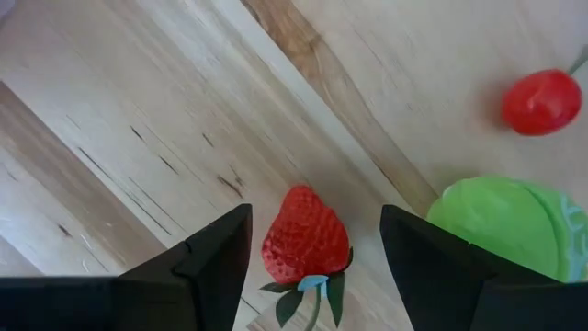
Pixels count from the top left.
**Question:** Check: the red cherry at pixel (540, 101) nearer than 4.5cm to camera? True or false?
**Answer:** false

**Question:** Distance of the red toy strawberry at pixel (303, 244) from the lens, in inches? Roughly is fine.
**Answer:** It's 4in away.

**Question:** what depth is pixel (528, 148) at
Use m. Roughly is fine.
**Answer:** I'd estimate 0.13m.

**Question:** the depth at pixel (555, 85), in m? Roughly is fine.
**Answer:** 0.10m, roughly.

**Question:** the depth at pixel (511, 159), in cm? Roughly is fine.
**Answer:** About 13cm.

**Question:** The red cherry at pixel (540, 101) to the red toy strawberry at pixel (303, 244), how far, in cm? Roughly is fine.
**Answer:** About 10cm apart.

